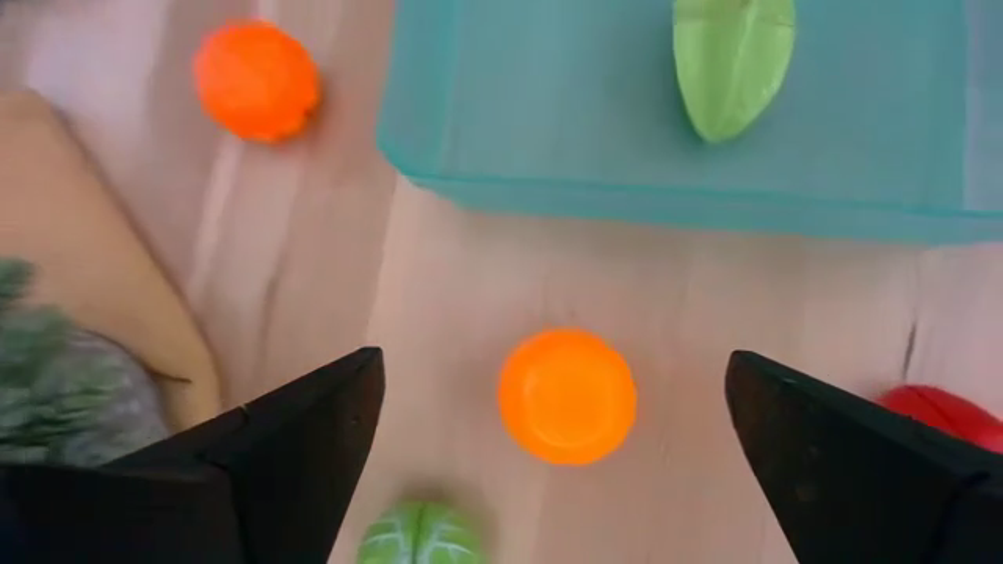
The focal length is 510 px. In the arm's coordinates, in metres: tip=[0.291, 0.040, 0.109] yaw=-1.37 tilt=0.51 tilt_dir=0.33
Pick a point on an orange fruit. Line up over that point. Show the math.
Orange fruit: at (566, 395)
Spot straight below the gripper: (549, 372)
Error right in the picture ≈ 0.006 m
Error up in the picture ≈ -0.007 m
Picture right, in the arm's axes = (cos(yaw), sin(yaw)) = (cos(-1.37), sin(-1.37)) = (0.199, -0.980)
Picture up, in the arm's axes = (-sin(yaw), cos(yaw)) = (0.980, 0.199)
Move = error right × picture right + error up × picture up = 0.006 × (0.199, -0.980) + (-0.007) × (0.980, 0.199) = (-0.006, -0.007) m
New position = tip + move = (0.291, 0.040) + (-0.006, -0.007) = (0.285, 0.033) m
Length of the move = √((-0.006)² + (-0.007)²) = 0.009 m
Already lined up (within 0.02 m)? 0.009 < 0.02, so yes
